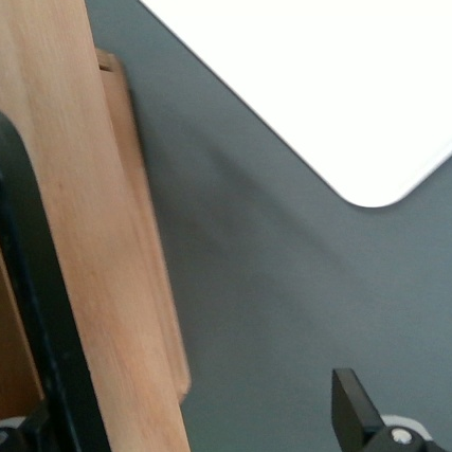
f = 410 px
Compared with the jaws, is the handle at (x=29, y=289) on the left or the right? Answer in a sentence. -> In the photo, the handle at (x=29, y=289) is found to the left of the gripper.
